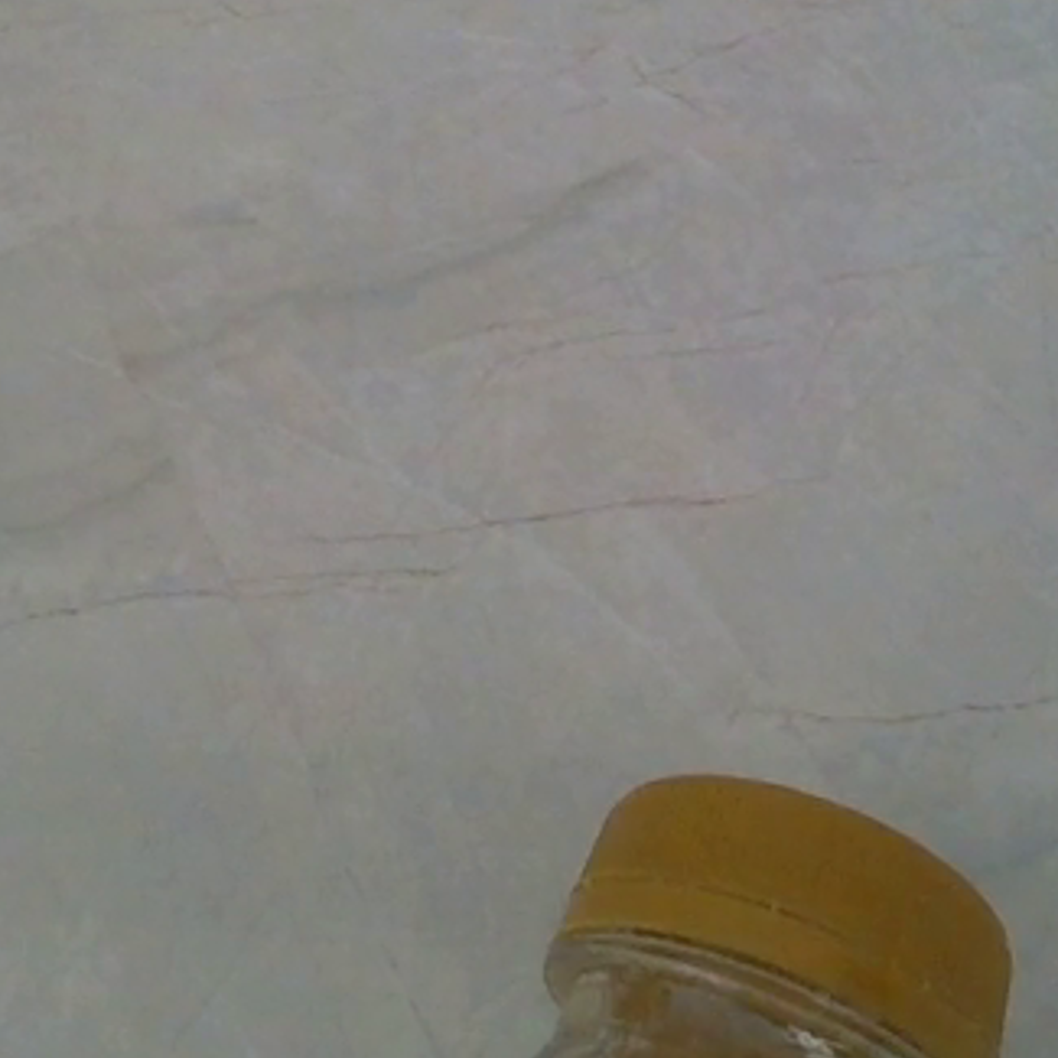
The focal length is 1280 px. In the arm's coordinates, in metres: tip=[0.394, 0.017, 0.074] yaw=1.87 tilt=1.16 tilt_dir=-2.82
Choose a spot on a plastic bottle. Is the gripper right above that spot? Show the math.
Plastic bottle: at (776, 971)
Where the gripper would land: (506, 1054)
Gap right in the image ~ 0.024 m
Gap up in the image ~ -0.004 m
Image right, in the arm's axes = (cos(yaw), sin(yaw)) = (cos(1.87), sin(1.87)) = (-0.295, 0.956)
Image up, in the arm's axes = (-sin(yaw), cos(yaw)) = (-0.956, -0.295)
Move = gap right * image right + gap up * image up = 0.024 * (-0.295, 0.956) + (-0.004) * (-0.956, -0.295) = (-0.003, 0.024) m
New position = tip + move = (0.394, 0.017) + (-0.003, 0.024) = (0.391, 0.041) m
Distance to move = sqrt((-0.003)**2 + 0.024**2) = 0.024 m
Lined up (within 0.02 m)? 0.024 >= 0.02, so no
